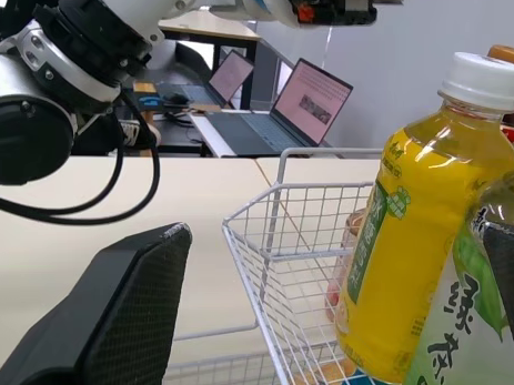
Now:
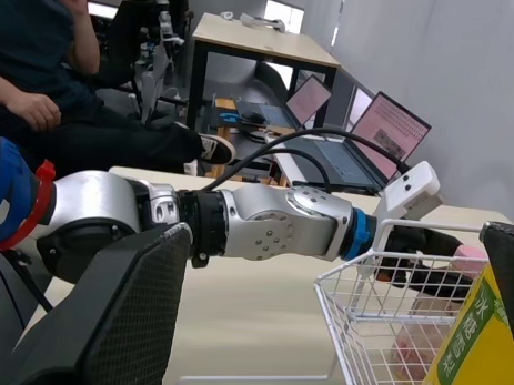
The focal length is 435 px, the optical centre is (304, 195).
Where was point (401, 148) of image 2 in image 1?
[326, 111]
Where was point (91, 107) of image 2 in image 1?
out of view
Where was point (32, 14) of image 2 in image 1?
out of view
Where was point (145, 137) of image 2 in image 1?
hidden
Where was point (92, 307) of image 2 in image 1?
on the gripper
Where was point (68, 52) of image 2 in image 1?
out of view
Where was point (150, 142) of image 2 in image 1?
hidden
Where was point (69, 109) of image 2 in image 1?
out of view
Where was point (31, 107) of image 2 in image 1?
out of view
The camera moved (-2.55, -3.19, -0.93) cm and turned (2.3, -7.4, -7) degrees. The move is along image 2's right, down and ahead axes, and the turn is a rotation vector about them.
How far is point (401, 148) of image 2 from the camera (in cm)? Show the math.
Same point in image 1: (326, 111)
Lens distortion: small
Corrected for the turn = (326, 111) rotated by (-2.3, 7.4, 7) degrees = (392, 135)
Shift in y = 135 - 148 = -13 px
Pixels from centre = 135 - 195 = -60 px
Depth = (focal length · move down - pixels from centre · move ahead) / shift = (435 · (-3.19) - (-60) · (-0.93)) / (-13) = (-1387.65 - 55.8) / (-13) = -1443.45 / (-13) = 111.0 cm
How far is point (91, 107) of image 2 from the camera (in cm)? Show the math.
Same point in image 1: out of view, so can't triangulate
Depth by eye ≈ 127.2 cm
